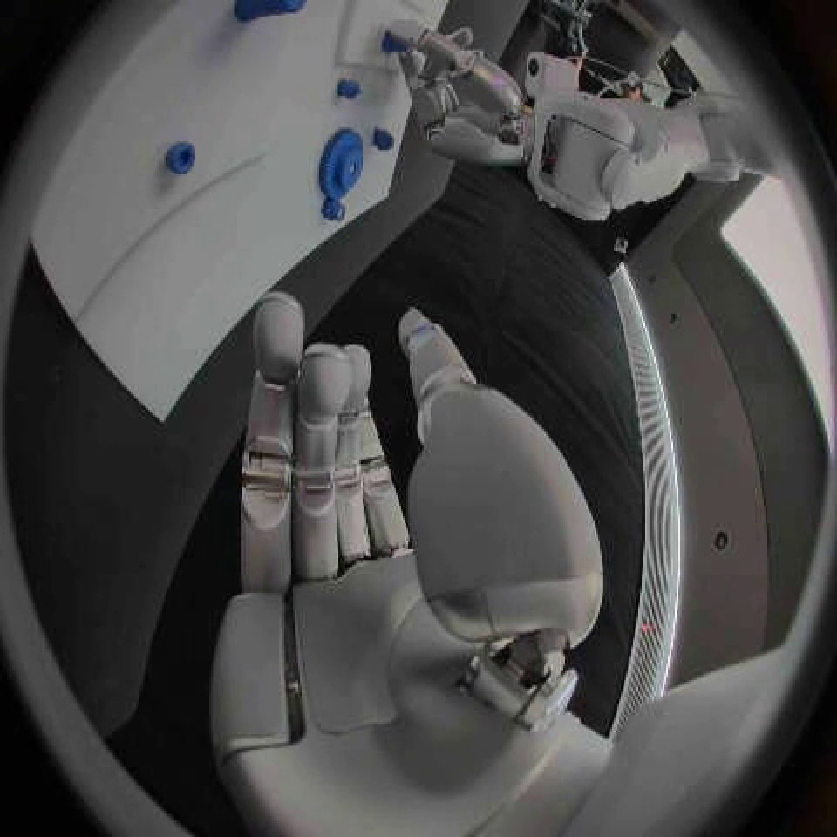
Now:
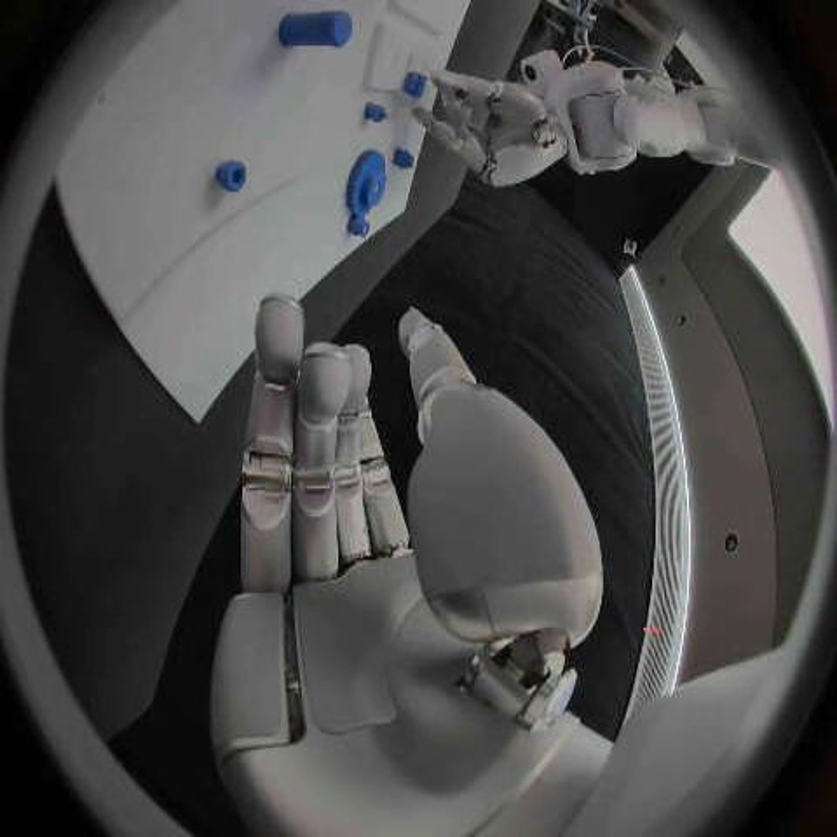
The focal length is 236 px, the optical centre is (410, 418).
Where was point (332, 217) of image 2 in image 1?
[303, 200]
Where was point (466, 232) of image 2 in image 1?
[455, 226]
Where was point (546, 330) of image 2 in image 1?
[535, 326]
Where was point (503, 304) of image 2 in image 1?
[491, 299]
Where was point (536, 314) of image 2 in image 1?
[525, 310]
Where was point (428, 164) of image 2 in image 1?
[412, 149]
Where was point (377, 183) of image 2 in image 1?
[352, 165]
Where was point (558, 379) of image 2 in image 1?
[547, 375]
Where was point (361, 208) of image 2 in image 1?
[336, 191]
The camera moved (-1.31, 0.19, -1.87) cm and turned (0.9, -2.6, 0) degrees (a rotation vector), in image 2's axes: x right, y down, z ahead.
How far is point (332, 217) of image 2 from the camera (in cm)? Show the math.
Same point in image 1: (303, 200)
Lens distortion: too large to triangulate
Depth ≈ 19.5 cm
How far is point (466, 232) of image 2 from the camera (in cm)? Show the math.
Same point in image 1: (455, 226)
Lens distortion: too large to triangulate
Depth ≈ 118.4 cm
